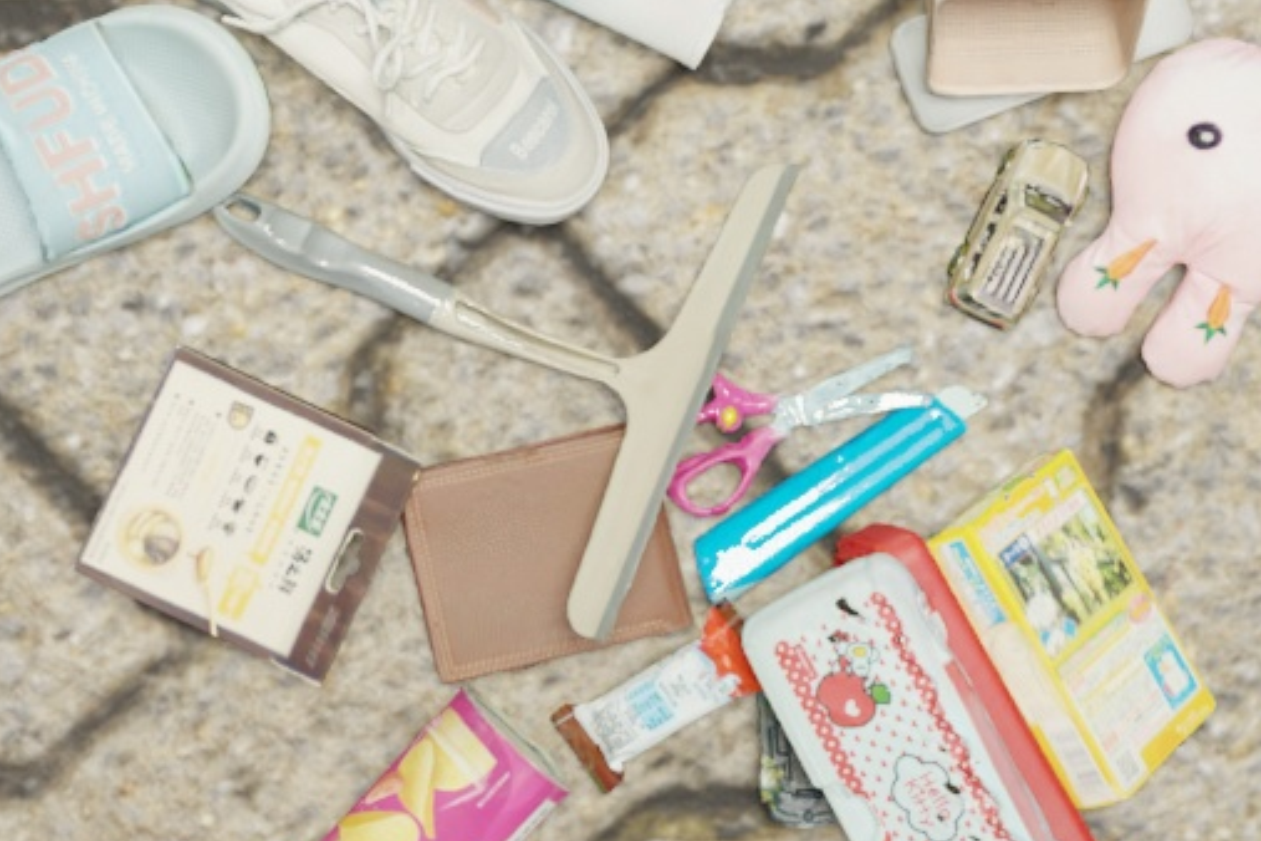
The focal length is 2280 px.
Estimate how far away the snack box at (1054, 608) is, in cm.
103.1
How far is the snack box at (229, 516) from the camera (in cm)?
104.0
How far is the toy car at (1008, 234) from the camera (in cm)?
105.3
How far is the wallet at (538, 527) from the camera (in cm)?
105.4
